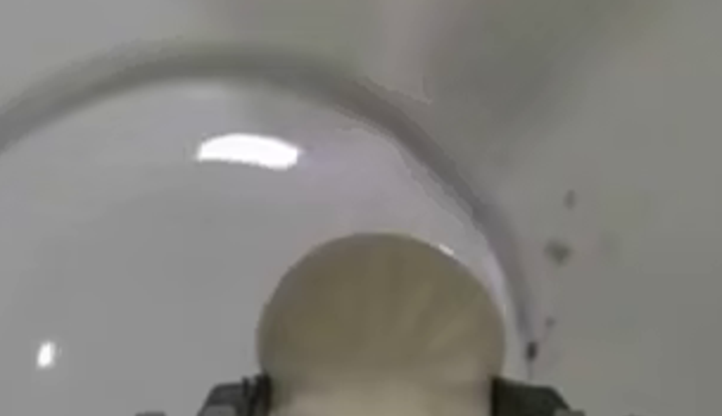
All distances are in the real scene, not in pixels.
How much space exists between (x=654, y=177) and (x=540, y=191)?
6.8 centimetres

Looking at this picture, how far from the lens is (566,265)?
425mm

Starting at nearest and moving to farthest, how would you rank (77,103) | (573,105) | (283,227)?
(77,103)
(283,227)
(573,105)

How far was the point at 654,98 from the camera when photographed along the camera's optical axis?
0.43 meters

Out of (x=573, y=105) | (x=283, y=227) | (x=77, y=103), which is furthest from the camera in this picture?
(x=573, y=105)

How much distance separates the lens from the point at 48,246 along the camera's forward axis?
35.9cm

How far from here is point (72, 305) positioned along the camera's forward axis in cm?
36.6

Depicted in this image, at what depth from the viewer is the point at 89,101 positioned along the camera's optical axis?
34.9 centimetres

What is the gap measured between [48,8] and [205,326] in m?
0.17

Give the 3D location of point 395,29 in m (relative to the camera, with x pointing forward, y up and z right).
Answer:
(0.400, 0.091, 0.017)

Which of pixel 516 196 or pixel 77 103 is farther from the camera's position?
pixel 516 196

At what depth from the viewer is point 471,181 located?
0.39 meters

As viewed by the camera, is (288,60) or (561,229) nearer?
(288,60)

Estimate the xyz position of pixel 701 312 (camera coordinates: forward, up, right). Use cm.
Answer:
(44.3, -5.9, 19.3)

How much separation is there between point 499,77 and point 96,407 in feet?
0.86

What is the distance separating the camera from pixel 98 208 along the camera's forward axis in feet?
1.19

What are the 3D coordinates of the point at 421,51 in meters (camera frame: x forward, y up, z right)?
(0.404, 0.081, 0.031)

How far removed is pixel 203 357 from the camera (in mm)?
381

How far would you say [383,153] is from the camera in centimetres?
38.4

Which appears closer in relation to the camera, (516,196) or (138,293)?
(138,293)

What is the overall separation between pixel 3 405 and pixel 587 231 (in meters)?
0.31

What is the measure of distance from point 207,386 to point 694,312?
0.893ft
